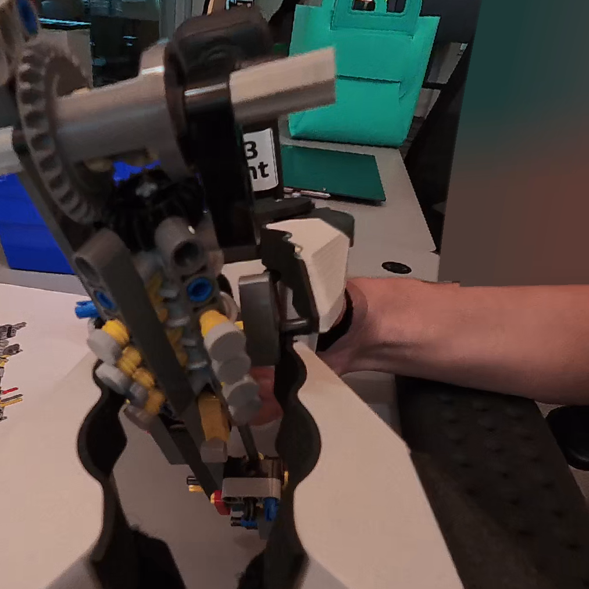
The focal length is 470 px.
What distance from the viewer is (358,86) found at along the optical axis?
4.238 feet

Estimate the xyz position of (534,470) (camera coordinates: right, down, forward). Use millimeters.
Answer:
(144, 111, 302)

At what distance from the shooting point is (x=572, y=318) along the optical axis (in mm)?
363

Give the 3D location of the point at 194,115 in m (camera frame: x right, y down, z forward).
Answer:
(-0.018, -0.029, 0.086)

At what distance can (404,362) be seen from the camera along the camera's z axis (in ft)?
1.125

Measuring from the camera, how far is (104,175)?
0.295 feet

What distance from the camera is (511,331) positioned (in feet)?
1.160

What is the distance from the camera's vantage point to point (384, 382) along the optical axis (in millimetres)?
397

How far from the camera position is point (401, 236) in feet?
2.433

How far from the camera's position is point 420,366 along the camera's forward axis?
346 millimetres

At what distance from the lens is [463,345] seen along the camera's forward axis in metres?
0.345
